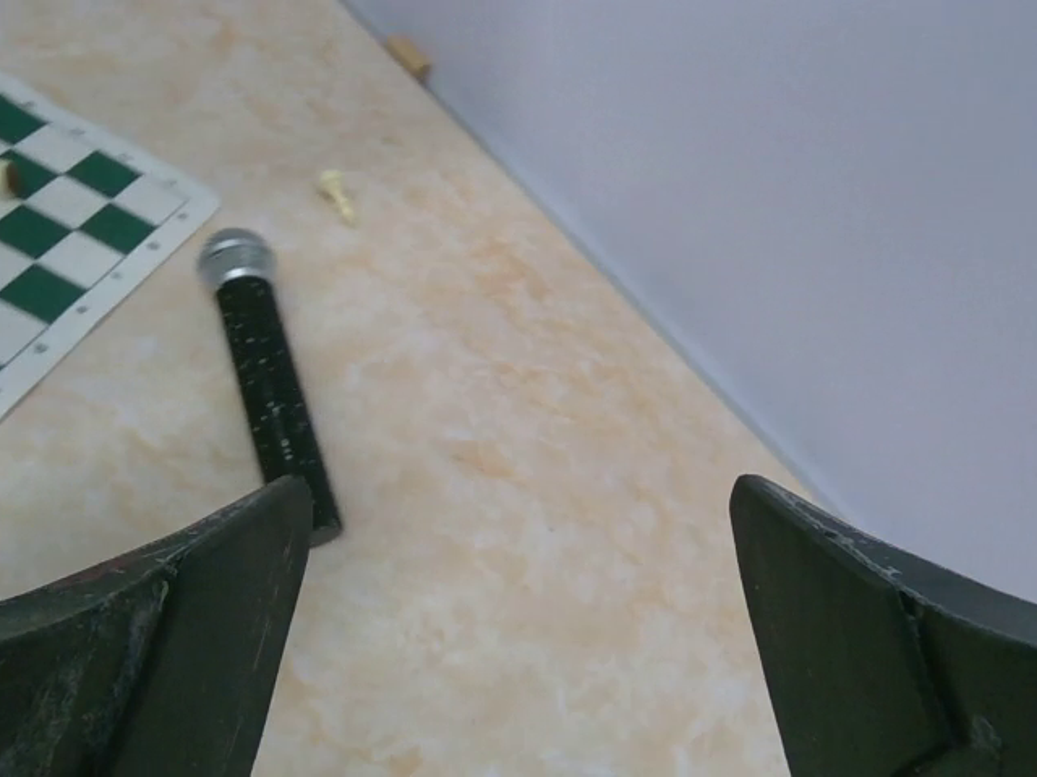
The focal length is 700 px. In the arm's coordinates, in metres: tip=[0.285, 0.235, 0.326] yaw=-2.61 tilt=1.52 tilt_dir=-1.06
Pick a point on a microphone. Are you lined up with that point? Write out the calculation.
Microphone: pixel (237, 263)
Spot straight below the gripper: (284, 750)
Gap right in the picture ≈ -0.098 m
Gap up in the picture ≈ 0.281 m
Picture right, in the arm's axes = (cos(yaw), sin(yaw)) = (cos(-2.61), sin(-2.61)) = (-0.862, -0.507)
Picture up, in the arm's axes = (-sin(yaw), cos(yaw)) = (0.507, -0.862)
Move = gap right · picture right + gap up · picture up = -0.098 · (-0.862, -0.507) + 0.281 · (0.507, -0.862) = (0.227, -0.193) m
Target = tip + move = (0.285, 0.235) + (0.227, -0.193) = (0.512, 0.042) m
Length of the move = √(0.227² + (-0.193)²) = 0.298 m
Lined up (within 0.02 m)? 0.298 ≥ 0.02, so no
